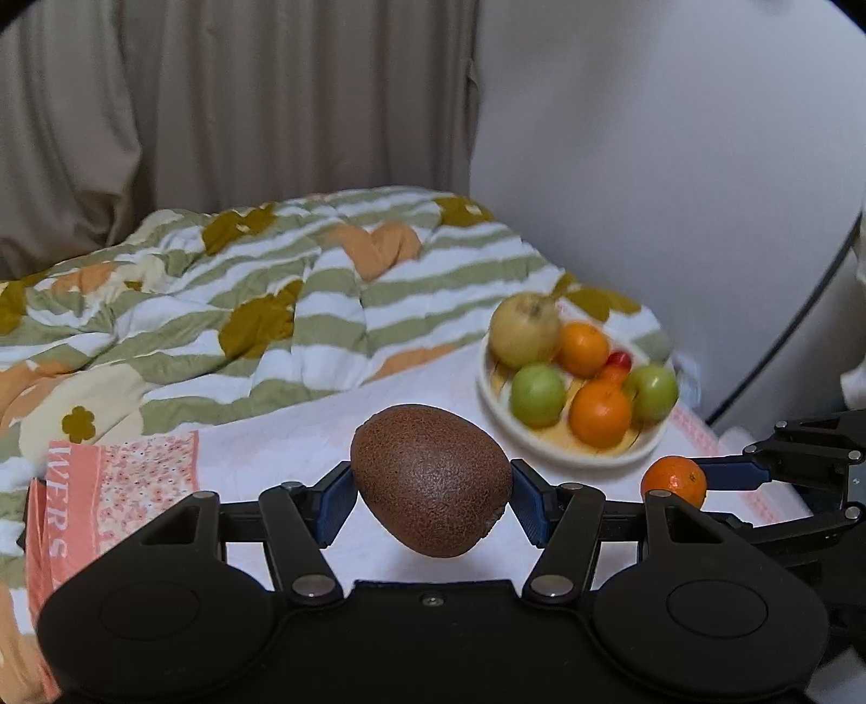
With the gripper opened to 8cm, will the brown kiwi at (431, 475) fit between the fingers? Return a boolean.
true
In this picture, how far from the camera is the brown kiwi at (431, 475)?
The brown kiwi at (431, 475) sits 5.1in from the camera.
